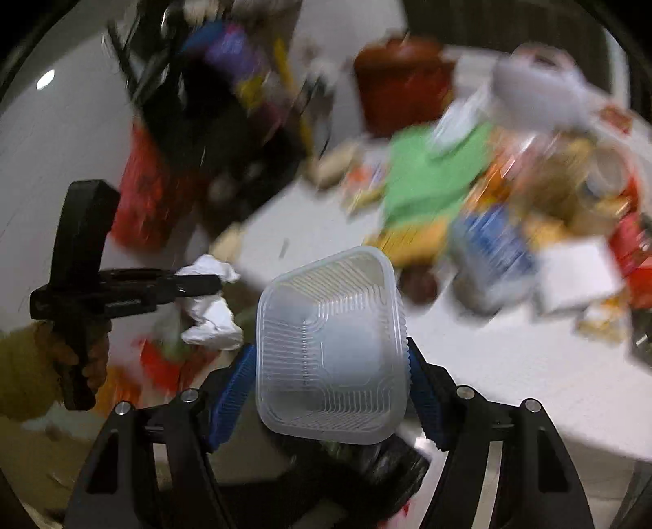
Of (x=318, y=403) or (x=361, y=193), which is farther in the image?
(x=361, y=193)

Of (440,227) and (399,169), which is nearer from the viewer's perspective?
(440,227)

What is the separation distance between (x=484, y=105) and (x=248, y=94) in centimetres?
47.3

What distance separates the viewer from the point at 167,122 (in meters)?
0.424

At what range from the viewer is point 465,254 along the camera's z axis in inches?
6.70

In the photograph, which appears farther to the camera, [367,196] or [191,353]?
[191,353]

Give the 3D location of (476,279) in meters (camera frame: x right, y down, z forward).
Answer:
(0.109, -0.002, 0.161)

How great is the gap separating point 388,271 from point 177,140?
2.124 ft

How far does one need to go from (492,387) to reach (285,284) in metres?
0.159

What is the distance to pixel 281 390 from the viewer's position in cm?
12.7

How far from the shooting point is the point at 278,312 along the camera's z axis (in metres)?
0.133

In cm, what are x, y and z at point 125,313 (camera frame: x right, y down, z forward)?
(-12.7, 2.0, 11.8)

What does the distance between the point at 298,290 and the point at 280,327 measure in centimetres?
2.3

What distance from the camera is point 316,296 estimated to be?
14.1 centimetres

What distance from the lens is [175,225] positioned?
1.004m

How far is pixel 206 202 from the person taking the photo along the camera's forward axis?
86.7cm

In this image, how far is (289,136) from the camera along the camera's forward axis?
751 millimetres
